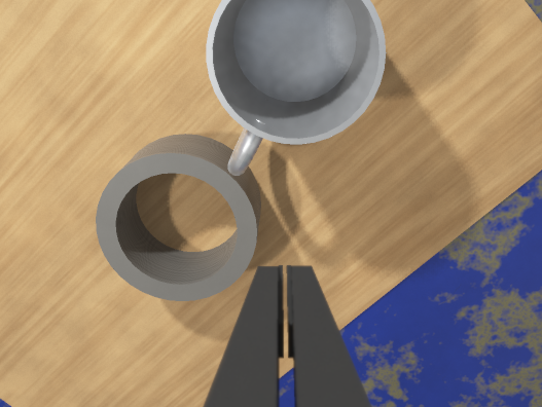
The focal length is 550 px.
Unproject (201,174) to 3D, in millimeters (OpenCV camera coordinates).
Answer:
(-42, -18, 332)

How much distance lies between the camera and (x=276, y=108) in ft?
1.082

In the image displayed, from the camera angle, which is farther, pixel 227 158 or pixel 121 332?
pixel 121 332

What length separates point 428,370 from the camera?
17.18 inches

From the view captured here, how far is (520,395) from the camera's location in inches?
17.39

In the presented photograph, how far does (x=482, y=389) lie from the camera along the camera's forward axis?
441 mm

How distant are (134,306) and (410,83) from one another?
259 millimetres

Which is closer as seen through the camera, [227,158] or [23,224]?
[227,158]

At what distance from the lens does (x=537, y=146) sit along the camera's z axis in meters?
0.367

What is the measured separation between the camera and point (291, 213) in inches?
15.37

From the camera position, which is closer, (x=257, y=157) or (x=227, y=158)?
(x=227, y=158)

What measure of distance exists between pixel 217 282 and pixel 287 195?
78 mm

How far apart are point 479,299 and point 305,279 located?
0.327 meters

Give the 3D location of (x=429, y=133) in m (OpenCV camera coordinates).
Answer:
(0.106, -0.047, 0.366)

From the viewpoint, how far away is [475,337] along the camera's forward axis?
424 millimetres

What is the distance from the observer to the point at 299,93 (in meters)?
0.356

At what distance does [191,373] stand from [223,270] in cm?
13.2
